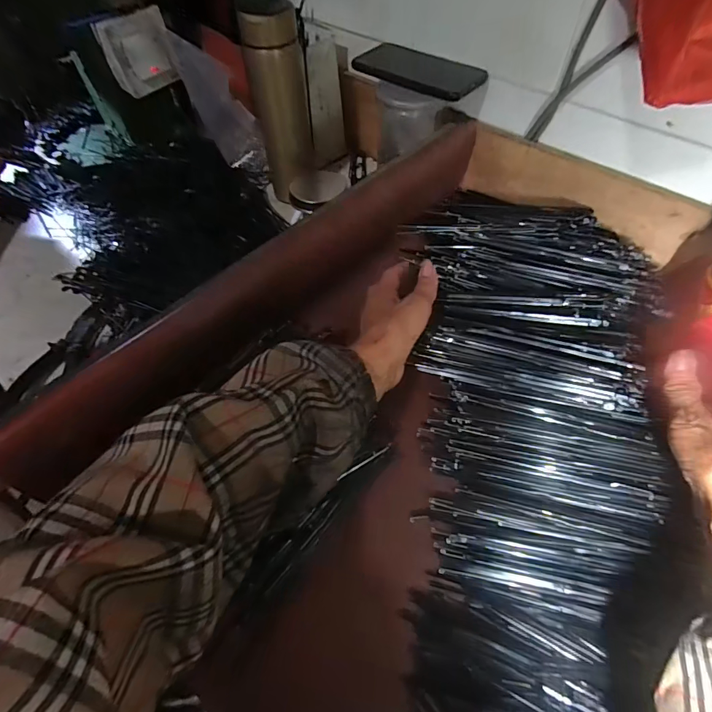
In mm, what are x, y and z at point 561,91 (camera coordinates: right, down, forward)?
(223, -286, 446)

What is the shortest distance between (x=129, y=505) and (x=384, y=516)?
21.0 centimetres

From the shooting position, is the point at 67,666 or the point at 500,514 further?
the point at 500,514

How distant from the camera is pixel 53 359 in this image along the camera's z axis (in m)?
0.44

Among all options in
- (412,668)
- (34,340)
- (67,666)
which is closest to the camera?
(67,666)

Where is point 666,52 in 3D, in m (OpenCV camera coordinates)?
(0.219, -0.214, 0.291)

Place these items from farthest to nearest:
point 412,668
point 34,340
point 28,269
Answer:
point 28,269 > point 34,340 > point 412,668

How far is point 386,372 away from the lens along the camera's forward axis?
13.30 inches

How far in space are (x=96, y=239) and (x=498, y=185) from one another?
1.854 feet

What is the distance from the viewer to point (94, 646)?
5.91 inches

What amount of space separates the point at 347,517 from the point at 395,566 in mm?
55

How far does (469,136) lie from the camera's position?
1.728 feet

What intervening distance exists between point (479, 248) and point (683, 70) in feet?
0.71

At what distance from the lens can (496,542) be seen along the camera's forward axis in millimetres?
334

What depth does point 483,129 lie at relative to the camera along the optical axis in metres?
0.52

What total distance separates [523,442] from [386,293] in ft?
0.59

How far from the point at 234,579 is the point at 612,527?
0.29m

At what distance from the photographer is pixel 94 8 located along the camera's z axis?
54.9 cm

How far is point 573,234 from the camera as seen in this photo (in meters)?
0.46

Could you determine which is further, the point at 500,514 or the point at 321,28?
the point at 321,28

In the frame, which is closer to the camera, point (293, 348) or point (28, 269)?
point (293, 348)

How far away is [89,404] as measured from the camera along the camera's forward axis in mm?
321

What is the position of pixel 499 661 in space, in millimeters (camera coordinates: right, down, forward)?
(101, 215, 290)
